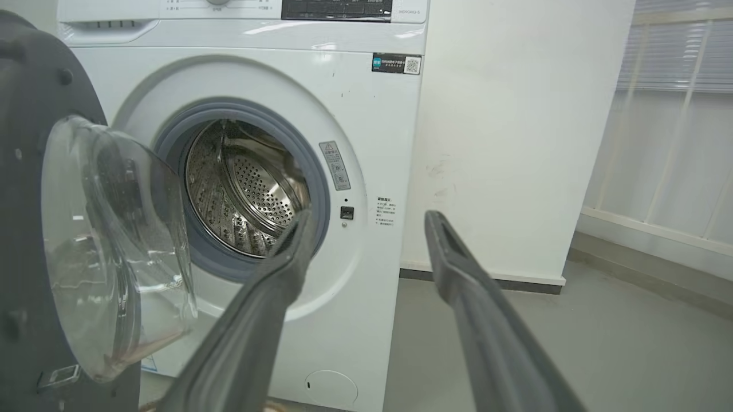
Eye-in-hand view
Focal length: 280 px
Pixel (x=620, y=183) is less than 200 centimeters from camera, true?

Yes.

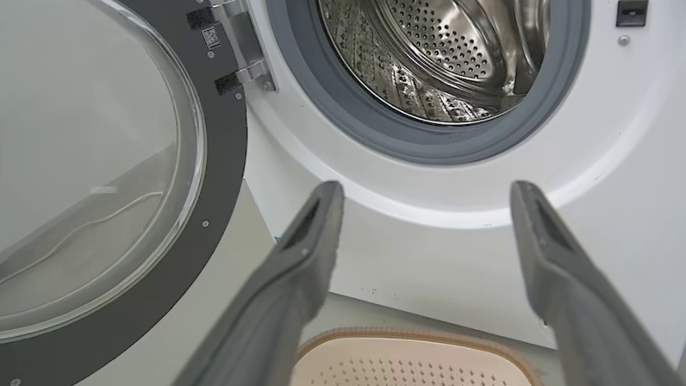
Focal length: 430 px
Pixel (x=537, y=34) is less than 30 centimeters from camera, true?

No.

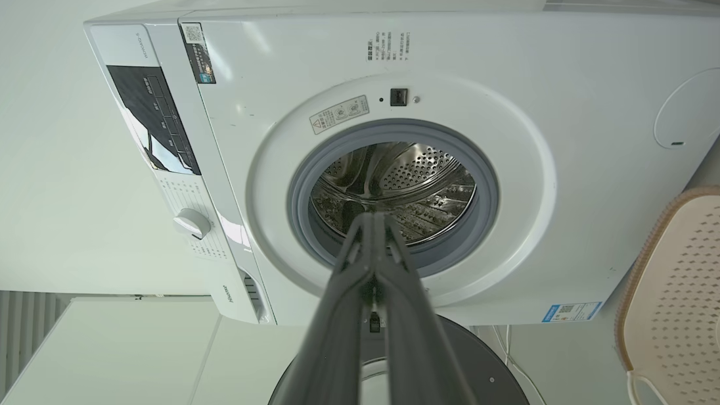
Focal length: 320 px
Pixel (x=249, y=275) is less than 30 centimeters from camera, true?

No.

